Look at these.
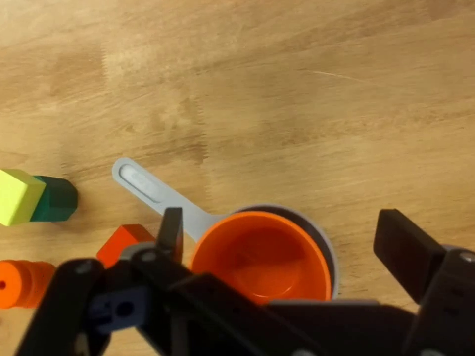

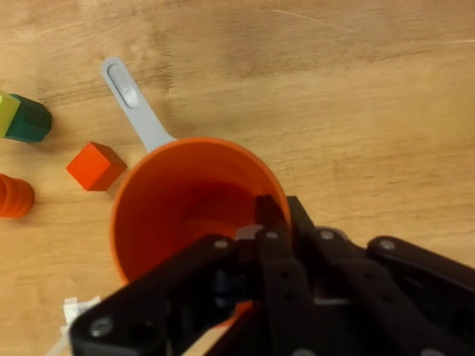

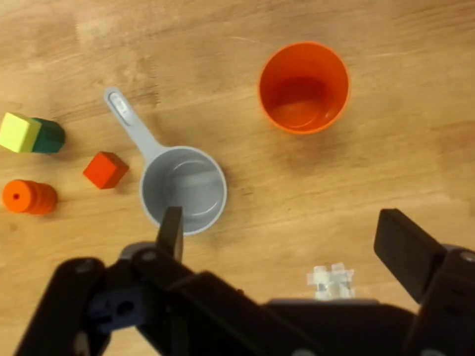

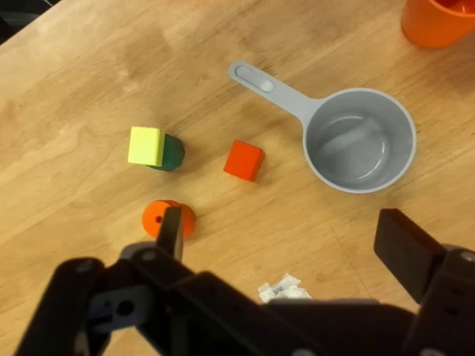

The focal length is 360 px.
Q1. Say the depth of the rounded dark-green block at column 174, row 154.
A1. 36.0 centimetres

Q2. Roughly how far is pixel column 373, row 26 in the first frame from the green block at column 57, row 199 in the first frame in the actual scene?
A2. 28.6 centimetres

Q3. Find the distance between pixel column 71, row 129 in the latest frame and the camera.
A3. 41.4 centimetres

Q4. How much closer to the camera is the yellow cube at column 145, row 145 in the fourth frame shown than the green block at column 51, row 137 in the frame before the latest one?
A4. 6.5 centimetres

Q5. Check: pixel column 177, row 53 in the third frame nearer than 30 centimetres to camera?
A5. No

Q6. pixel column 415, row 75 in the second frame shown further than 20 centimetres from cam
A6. Yes

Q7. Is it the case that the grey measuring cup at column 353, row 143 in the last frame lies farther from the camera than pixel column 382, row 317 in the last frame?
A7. Yes

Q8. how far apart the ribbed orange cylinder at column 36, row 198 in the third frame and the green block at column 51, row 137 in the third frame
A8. 7.0 centimetres

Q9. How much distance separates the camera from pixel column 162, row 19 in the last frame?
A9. 40.3 centimetres

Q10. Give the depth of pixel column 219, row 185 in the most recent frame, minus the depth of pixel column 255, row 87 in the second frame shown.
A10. 6.4 centimetres

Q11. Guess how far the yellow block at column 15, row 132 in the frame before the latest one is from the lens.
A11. 35.3 centimetres

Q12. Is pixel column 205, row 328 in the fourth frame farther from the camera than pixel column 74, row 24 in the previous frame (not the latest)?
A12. No

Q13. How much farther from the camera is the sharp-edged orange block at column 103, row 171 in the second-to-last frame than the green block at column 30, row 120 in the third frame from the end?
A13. 7.4 centimetres

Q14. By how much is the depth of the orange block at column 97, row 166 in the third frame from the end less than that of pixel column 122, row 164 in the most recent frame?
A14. 10.8 centimetres

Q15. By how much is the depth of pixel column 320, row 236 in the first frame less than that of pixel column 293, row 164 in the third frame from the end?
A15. 8.5 centimetres

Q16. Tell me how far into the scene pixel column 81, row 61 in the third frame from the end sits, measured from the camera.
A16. 33.4 centimetres

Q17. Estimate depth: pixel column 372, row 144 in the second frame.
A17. 30.4 centimetres

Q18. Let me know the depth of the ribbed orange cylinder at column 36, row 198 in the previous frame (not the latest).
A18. 38.6 centimetres

